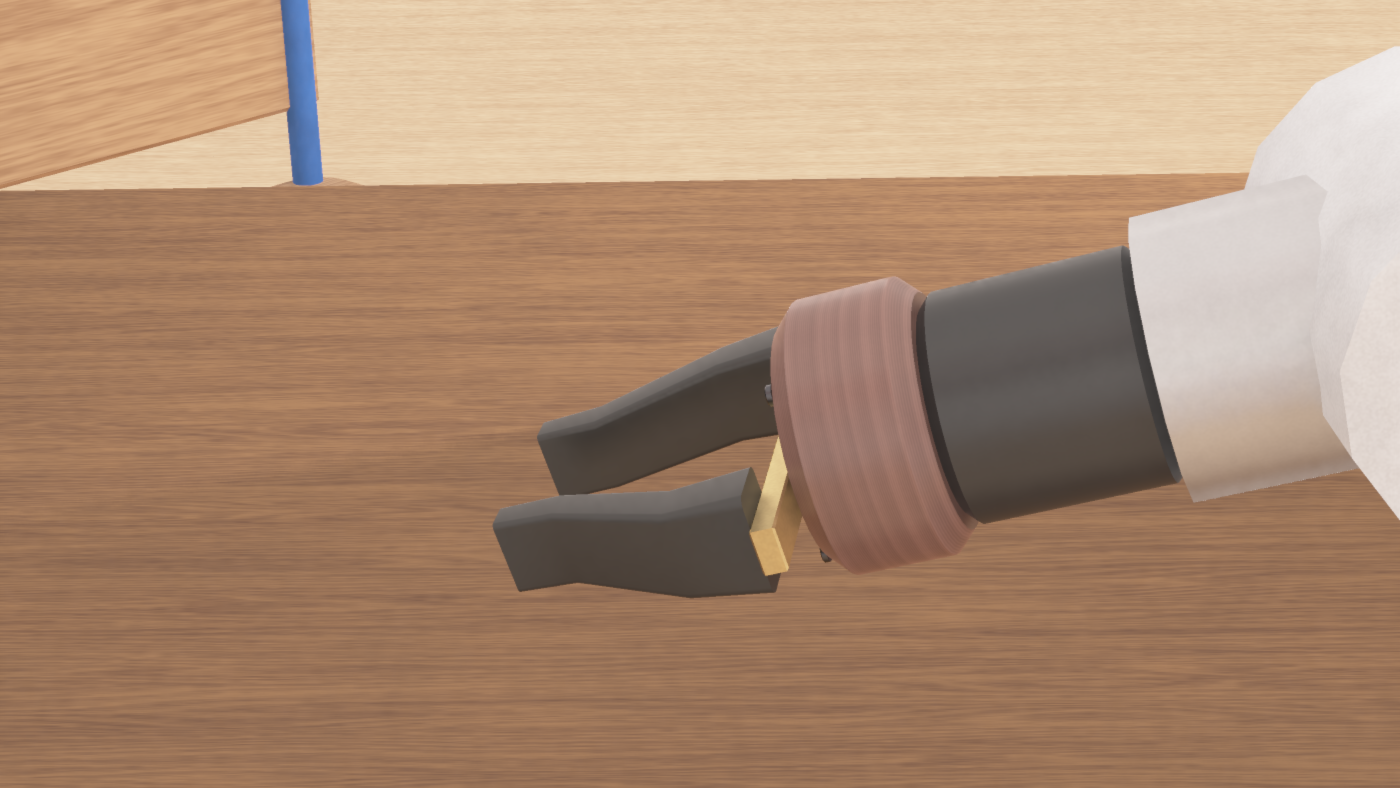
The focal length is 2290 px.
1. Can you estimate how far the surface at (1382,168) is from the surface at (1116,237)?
Approximately 0.82 meters.
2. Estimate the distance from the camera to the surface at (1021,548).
Roughly 0.93 meters from the viewpoint.
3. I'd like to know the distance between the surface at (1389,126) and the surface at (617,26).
The distance is about 4.22 meters.
